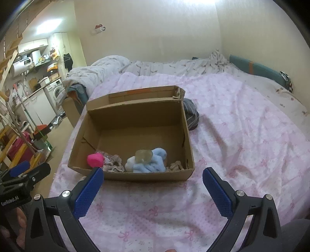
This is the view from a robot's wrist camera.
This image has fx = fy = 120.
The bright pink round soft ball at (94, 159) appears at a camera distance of 0.28 m.
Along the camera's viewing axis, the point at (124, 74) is 0.85 m out.
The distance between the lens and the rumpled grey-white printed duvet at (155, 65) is 1.07 m.
